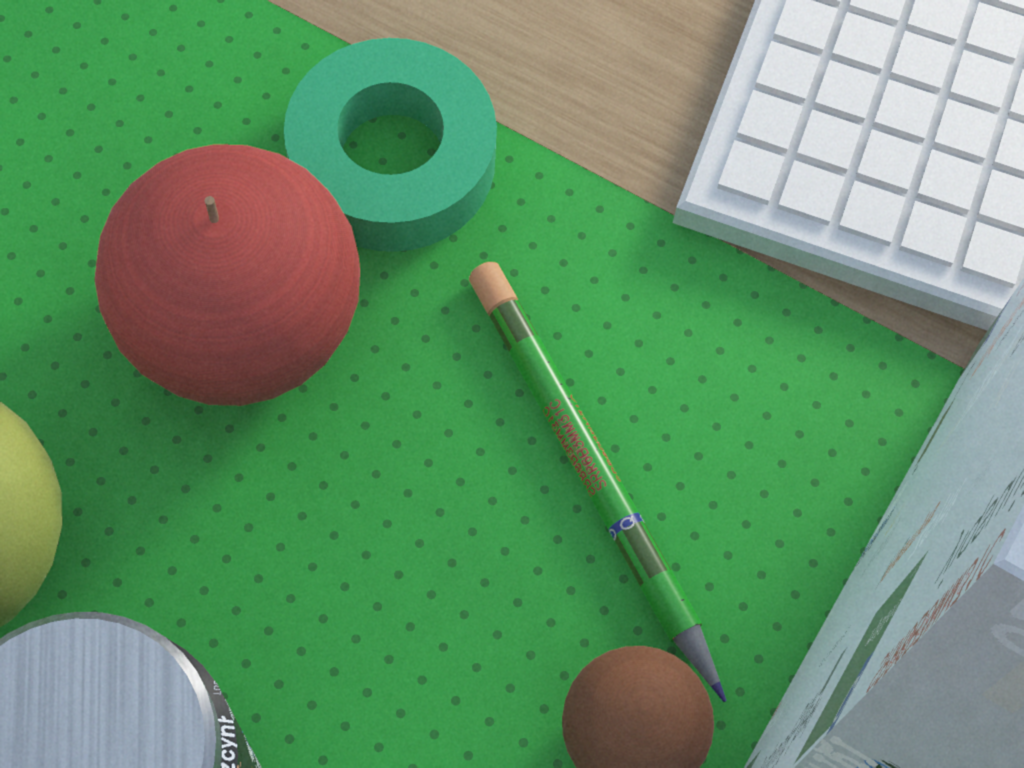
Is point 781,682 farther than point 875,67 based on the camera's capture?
No

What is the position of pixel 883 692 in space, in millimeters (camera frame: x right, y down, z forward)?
(53, 44, 254)

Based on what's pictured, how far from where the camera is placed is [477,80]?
0.54m

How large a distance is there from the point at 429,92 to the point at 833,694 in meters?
0.28

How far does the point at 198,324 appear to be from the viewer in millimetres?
466

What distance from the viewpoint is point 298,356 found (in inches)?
18.92

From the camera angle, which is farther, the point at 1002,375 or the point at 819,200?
the point at 819,200

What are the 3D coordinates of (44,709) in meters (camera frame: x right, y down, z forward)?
(-0.095, 0.066, 0.362)

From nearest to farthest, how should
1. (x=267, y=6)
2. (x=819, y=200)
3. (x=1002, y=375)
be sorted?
(x=1002, y=375) < (x=819, y=200) < (x=267, y=6)

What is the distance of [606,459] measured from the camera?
50.9 centimetres

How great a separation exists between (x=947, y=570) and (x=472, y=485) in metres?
0.28

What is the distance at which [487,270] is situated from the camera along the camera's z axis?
528mm

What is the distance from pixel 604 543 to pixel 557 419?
38 millimetres

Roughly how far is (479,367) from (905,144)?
14.6cm

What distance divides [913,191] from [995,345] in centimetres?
11.0

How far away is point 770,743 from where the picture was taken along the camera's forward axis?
1.394 feet

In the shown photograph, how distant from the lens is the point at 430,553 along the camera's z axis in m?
0.51

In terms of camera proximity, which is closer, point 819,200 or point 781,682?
point 781,682

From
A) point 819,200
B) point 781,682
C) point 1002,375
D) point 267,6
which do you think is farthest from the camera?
point 267,6

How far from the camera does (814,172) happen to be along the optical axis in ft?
1.76

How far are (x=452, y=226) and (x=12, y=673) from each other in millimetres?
221

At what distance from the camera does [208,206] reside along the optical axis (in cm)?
45.9

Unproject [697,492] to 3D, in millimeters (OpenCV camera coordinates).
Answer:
(54, 31, 514)
